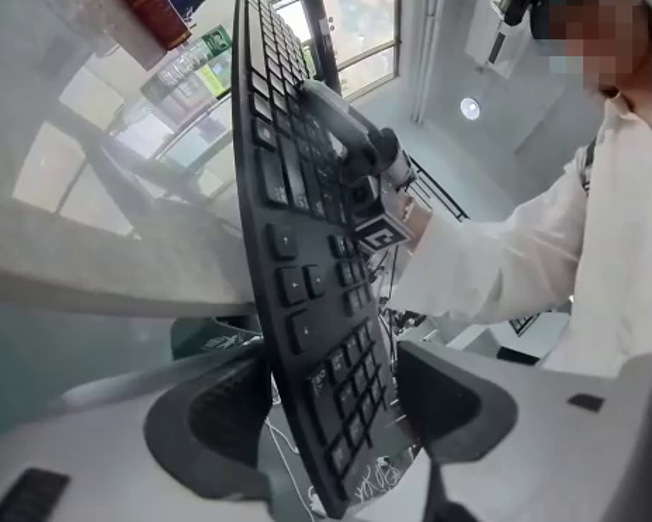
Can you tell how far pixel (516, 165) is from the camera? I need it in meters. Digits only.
3.958
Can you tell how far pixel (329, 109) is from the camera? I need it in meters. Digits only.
0.154
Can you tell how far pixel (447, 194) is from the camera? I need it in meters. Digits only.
4.506
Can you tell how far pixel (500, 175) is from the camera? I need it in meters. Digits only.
4.406
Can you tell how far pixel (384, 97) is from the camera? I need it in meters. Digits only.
4.105
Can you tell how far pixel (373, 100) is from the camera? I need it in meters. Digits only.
4.018
